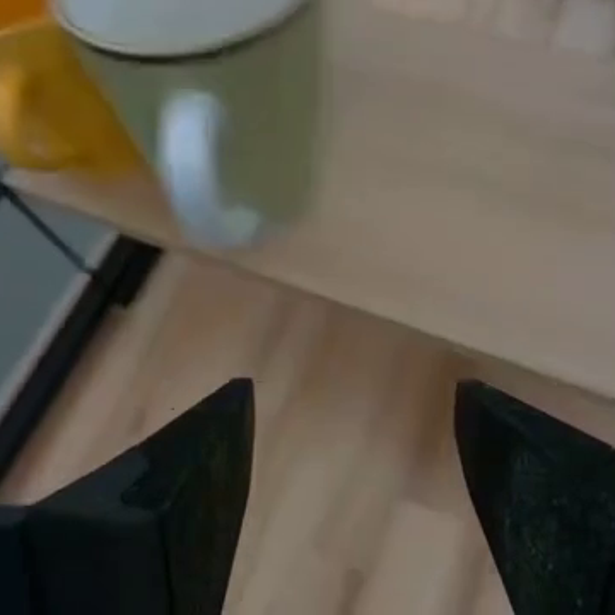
- the orange mug near <55, 128> lateral side vs the fingertips: left
- lateral move to align with the ribbed teal ceramic mug near <202, 65> (centimeters; count right as positive): -5
- gripper-frame up/down to the ribbed teal ceramic mug near <202, 65> (centimeters; count up as positive): 7
- EE-frame vertical error the orange mug near <55, 128> (centimeters; positive means up): 5
- the orange mug near <55, 128> ahead of fingertips along the approach axis (centimeters): 16
- approach-axis distance from the fingertips to the ribbed teal ceramic mug near <202, 65> (centimeters): 9
